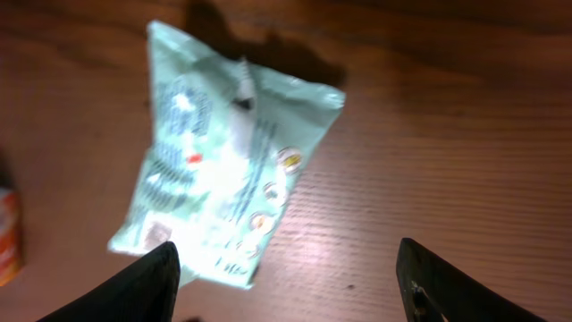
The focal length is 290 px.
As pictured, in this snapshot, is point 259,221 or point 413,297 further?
point 259,221

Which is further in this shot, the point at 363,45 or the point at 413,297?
the point at 363,45

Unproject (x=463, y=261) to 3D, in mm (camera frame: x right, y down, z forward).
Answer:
(100, 57, 160)

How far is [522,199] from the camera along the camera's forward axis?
5.64 inches

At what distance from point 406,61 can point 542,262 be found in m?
0.131

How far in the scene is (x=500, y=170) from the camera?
0.460 feet

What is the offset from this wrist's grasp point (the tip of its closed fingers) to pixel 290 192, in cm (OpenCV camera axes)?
(0.3, -2.0, 3.9)

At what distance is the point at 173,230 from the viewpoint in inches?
5.91

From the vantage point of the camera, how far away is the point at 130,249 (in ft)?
0.522

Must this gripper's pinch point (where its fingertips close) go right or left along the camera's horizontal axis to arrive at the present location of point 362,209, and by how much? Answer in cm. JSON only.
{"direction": "right", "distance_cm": 4.3}

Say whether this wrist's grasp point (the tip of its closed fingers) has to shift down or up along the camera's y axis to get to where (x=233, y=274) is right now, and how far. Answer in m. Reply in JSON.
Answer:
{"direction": "down", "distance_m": 0.028}

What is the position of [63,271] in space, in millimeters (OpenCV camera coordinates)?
(-159, 81, 208)

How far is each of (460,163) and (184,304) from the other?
0.641 ft

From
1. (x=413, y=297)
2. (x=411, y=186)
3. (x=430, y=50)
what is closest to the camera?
(x=413, y=297)

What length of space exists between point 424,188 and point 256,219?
0.087m

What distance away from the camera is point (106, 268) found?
20.1 cm

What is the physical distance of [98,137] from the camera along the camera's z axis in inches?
6.53

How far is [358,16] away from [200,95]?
3.01 inches

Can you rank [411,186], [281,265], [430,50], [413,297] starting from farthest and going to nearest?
1. [281,265]
2. [411,186]
3. [430,50]
4. [413,297]

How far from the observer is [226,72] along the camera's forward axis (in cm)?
12.3

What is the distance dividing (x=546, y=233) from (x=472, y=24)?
0.370ft

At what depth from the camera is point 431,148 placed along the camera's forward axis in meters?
0.141

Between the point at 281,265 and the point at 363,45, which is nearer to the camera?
the point at 363,45

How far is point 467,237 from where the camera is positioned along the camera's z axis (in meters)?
0.154

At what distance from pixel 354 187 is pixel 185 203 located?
87 mm

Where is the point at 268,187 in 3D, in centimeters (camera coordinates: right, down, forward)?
(-0.7, 1.3, 13.3)

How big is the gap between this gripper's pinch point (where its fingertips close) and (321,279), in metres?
0.095
